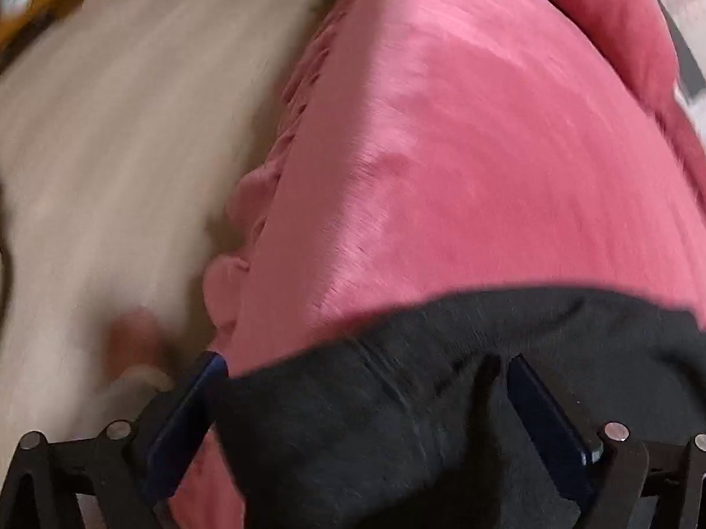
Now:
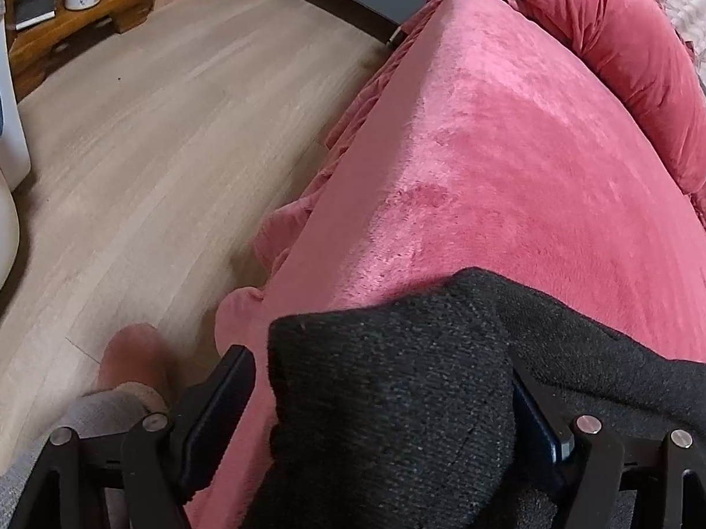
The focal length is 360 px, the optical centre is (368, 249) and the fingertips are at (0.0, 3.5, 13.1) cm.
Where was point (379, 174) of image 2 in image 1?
[340, 145]
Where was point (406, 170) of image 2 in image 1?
[366, 140]
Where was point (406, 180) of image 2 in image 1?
[368, 151]
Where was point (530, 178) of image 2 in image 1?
[489, 132]
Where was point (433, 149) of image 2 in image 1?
[391, 115]
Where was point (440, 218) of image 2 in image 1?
[405, 187]
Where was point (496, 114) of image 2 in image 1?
[451, 71]
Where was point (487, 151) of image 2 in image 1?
[445, 111]
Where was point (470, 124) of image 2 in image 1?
[426, 86]
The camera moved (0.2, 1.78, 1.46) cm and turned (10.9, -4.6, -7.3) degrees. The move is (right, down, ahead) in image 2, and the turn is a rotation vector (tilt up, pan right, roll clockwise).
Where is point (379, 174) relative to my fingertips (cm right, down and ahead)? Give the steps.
In image 1: (340, 145)
Lens distortion: small
With the camera's turn undone = (340, 145) rotated by (-10.9, 4.6, 7.3) degrees = (378, 215)
Shift in y = 215 − 174 = 41 px
Pixels from centre = 215 − 249 = -34 px
Depth = (focal length × move down − pixels from centre × move ahead) ÷ shift = (360 × 1.78 − (-34) × 1.46) ÷ 41 = (640.8 − (-49.64)) ÷ 41 = 690.44 ÷ 41 = 16.8 cm
Right of the camera = (x − centre x) × depth ÷ focal length = (379 − 368) × 16.8 ÷ 360 = 0.5 cm
Down from the camera = (y − centre y) × depth ÷ focal length = (174 − 249) × 16.8 ÷ 360 = -3.5 cm
From the fingertips = (right, down, depth) − fingertips = (0.5, -3.5, 16.8) − (0.0, 3.5, 13.1) = (0.5, -7.0, 3.7) cm
Between the fingers? no
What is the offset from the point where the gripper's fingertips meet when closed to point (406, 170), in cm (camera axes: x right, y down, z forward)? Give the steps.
In image 1: (366, 140)
Lens distortion: small
With the camera's turn undone = (366, 140) rotated by (-10.9, 4.6, 7.3) degrees = (404, 213)
Shift in y = 213 − 170 = 43 px
Pixels from centre = 213 − 249 = -36 px
Depth = (focal length × move down − pixels from centre × move ahead) ÷ shift = (360 × 1.78 − (-36) × 1.46) ÷ 43 = (640.8 − (-52.56)) ÷ 43 = 693.36 ÷ 43 = 16.1 cm
Right of the camera = (x − centre x) × depth ÷ focal length = (406 − 368) × 16.1 ÷ 360 = 1.7 cm
Down from the camera = (y − centre y) × depth ÷ focal length = (170 − 249) × 16.1 ÷ 360 = -3.5 cm
From the fingertips = (right, down, depth) − fingertips = (1.7, -3.5, 16.1) − (0.0, 3.5, 13.1) = (1.7, -7.0, 3.0) cm
Between the fingers? no
